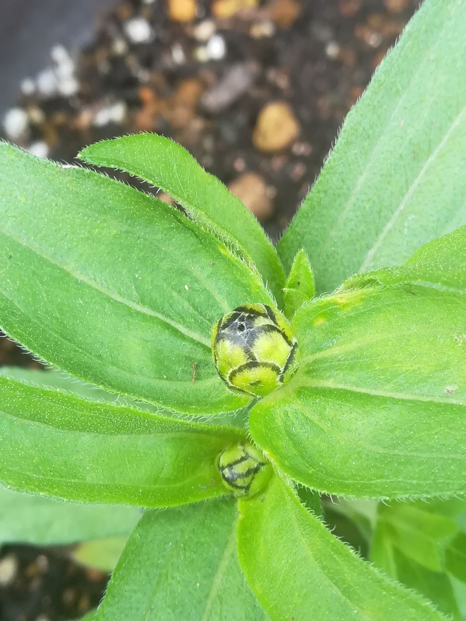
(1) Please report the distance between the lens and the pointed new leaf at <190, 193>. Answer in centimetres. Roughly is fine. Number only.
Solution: 11
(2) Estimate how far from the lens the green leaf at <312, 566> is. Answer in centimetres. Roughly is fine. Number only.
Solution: 10
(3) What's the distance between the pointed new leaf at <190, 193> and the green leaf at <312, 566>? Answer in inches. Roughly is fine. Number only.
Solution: 2
